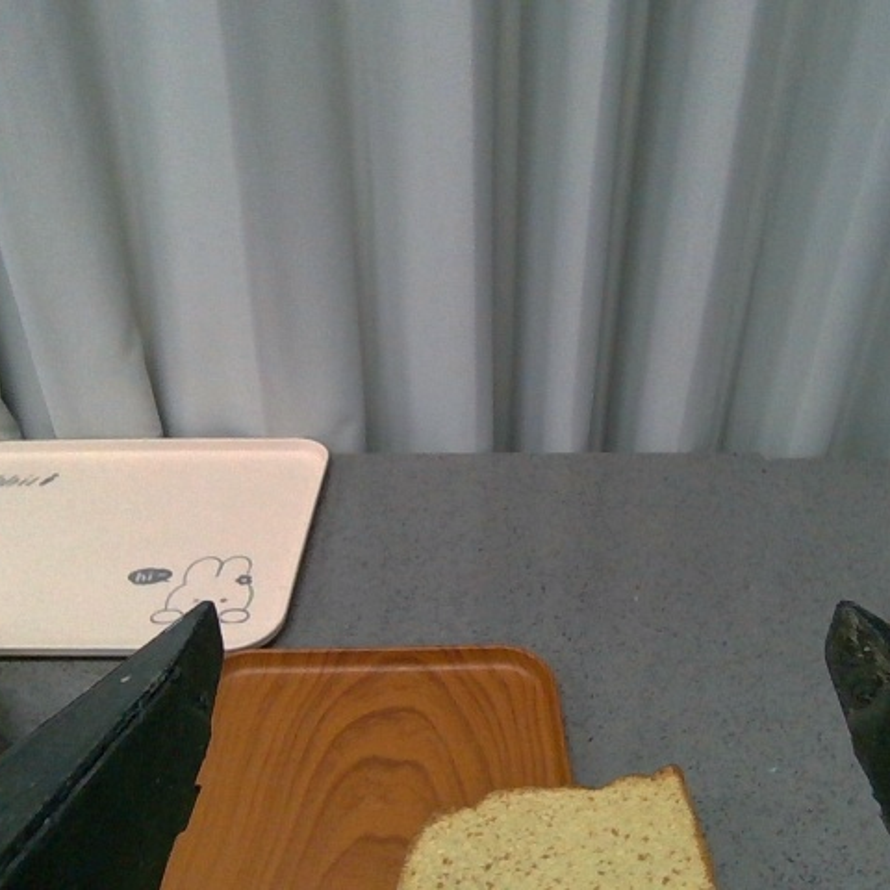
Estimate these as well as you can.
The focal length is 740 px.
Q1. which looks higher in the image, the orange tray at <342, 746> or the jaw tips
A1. the jaw tips

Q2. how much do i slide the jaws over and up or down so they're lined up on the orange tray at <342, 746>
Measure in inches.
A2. left 2.7, down 11.2

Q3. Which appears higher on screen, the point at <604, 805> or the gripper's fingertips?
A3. the gripper's fingertips

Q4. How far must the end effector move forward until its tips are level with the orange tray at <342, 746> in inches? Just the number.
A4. 8.0

